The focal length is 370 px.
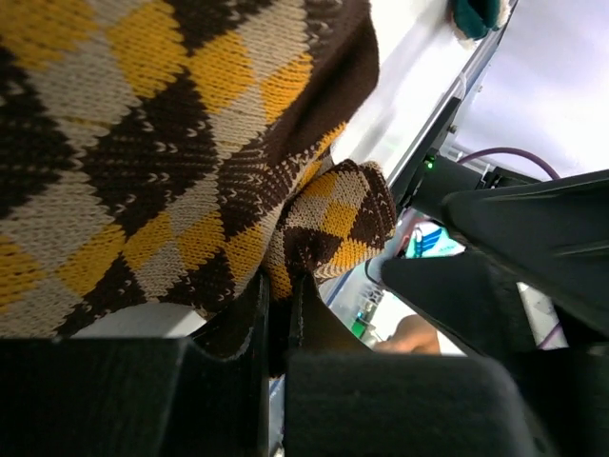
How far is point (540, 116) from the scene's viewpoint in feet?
1.883

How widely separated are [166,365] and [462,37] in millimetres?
272

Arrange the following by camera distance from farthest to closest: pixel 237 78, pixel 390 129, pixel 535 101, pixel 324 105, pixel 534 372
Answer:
pixel 535 101
pixel 390 129
pixel 534 372
pixel 324 105
pixel 237 78

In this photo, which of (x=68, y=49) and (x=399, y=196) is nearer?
(x=68, y=49)

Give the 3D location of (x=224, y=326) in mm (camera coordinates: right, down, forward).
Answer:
(-18, 22, 86)

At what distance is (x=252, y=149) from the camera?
8.8 cm

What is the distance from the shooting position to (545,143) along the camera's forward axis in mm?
601

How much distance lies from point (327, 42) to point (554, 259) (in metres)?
0.096

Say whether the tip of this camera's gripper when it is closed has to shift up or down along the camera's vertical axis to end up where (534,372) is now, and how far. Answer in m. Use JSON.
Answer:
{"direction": "down", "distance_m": 0.051}

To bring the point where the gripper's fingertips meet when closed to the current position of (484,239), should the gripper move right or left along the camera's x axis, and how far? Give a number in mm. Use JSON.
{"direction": "right", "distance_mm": 64}

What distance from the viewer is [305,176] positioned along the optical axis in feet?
0.439

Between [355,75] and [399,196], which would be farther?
[399,196]

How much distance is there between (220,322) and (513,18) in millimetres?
589

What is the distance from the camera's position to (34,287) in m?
0.057

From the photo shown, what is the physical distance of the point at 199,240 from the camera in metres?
0.097

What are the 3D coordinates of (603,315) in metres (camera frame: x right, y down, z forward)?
(0.090, 0.025, 0.110)

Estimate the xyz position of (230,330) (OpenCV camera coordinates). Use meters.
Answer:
(-0.016, 0.022, 0.083)

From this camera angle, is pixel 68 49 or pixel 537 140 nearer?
pixel 68 49

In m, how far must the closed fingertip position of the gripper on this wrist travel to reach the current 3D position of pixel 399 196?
0.246

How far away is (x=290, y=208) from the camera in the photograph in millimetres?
134

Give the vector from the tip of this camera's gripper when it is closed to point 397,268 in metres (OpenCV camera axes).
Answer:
(0.054, 0.001, 0.040)

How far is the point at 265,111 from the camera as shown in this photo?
8.1 cm

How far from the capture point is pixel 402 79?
21.5 centimetres

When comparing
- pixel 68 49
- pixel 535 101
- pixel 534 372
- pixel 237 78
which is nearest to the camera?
pixel 68 49

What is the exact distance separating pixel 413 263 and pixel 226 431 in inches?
6.01

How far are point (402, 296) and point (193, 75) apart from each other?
15.0 cm
